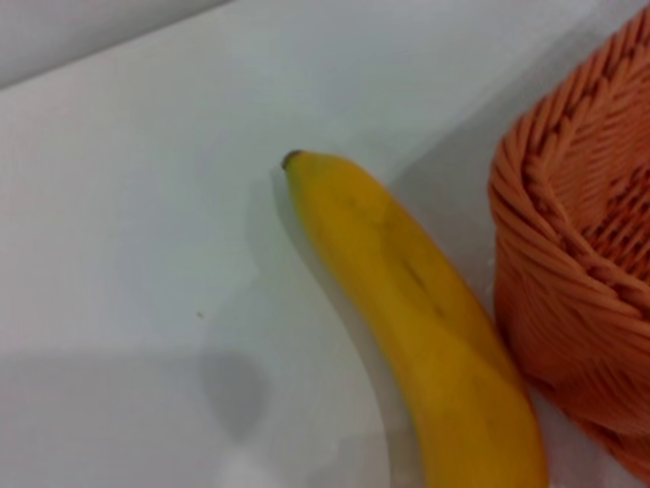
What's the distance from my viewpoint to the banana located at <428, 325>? around 20.7 cm
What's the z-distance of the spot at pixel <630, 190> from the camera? around 27.8 cm
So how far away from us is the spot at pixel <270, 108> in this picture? around 29.1 cm
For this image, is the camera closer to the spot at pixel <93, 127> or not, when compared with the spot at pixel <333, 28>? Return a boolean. true
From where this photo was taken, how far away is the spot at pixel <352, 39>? around 32.3 cm
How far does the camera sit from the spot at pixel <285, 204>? around 26.4 cm
